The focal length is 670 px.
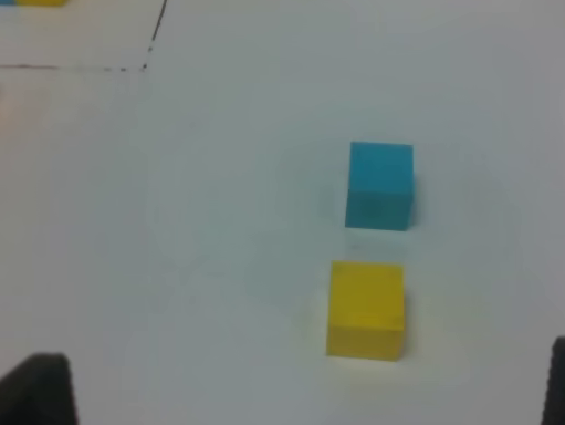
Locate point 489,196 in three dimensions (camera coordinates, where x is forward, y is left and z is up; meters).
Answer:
(0.466, -0.142, 0.011)

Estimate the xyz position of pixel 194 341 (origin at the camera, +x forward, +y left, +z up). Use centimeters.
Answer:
(40.1, 5.2, -7.6)

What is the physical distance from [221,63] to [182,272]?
0.674ft

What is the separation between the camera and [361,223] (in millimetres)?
446

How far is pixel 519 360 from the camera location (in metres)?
0.391

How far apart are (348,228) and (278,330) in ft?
0.292

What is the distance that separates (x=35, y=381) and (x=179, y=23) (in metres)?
0.524

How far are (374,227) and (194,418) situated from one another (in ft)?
0.552

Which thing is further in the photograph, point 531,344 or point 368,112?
point 368,112

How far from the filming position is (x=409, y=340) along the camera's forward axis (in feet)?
1.310

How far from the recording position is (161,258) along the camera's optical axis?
17.23 inches

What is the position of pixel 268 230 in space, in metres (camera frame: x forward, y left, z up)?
(0.450, 0.010, -0.012)

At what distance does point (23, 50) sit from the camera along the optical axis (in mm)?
570

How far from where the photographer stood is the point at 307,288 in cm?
42.2

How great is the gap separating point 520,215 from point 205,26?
310 mm

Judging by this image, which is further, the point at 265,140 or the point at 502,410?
the point at 265,140

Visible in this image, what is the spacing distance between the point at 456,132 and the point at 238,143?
163 millimetres

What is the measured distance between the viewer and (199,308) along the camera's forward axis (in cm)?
41.4

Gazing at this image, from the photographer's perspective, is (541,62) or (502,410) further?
(541,62)

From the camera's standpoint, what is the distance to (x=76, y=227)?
1.492 feet

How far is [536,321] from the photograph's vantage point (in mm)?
406
